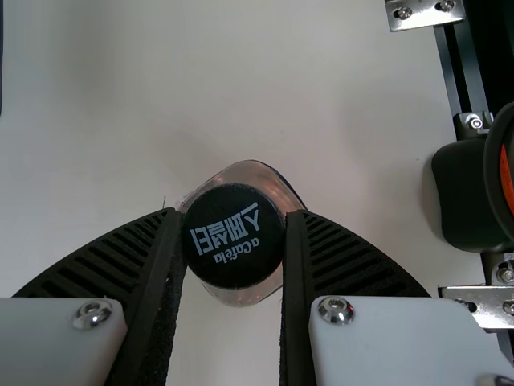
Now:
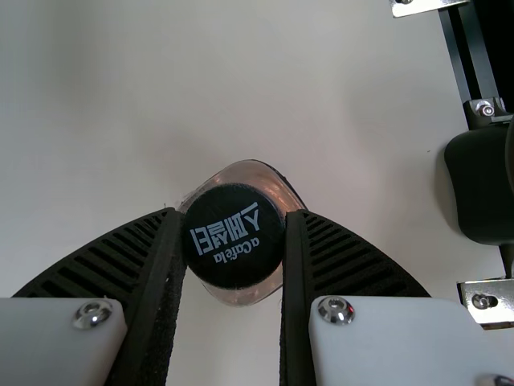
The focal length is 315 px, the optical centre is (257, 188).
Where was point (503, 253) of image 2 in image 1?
[483, 261]
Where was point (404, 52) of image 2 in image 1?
[399, 65]
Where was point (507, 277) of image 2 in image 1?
[486, 284]
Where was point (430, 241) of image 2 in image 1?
[415, 246]
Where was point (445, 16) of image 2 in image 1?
[440, 33]
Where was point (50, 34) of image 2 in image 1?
[70, 34]
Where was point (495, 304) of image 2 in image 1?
[474, 310]
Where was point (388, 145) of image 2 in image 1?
[379, 153]
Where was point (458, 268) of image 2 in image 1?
[441, 274]
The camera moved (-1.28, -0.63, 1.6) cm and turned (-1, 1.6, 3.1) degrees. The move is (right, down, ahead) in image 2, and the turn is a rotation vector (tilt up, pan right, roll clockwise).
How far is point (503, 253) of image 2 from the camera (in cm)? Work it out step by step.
Match in image 1: (483, 261)
Lens distortion: small
With the camera's turn undone = (483, 261) rotated by (1, -1.6, -3.1) degrees = (473, 242)
Shift in x = 473 − 503 = -30 px
Pixels from centre = 473 − 257 = 216 px
Depth = (focal length × move right − pixels from centre × move ahead) / shift = (315 × (-1.28) − 216 × 1.6) / (-30) = (-403.2 − 345.6) / (-30) = -748.8 / (-30) = 25.0 cm
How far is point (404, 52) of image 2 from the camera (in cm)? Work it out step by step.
Match in image 1: (399, 65)
Lens distortion: small
With the camera's turn undone = (399, 65) rotated by (1, -1.6, -3.1) degrees = (383, 53)
Shift in x = 383 − 404 = -21 px
Pixels from centre = 383 − 257 = 126 px
Depth = (focal length × move right − pixels from centre × move ahead) / shift = (315 × (-1.28) − 126 × 1.6) / (-21) = (-403.2 − 201.6) / (-21) = -604.8 / (-21) = 28.8 cm
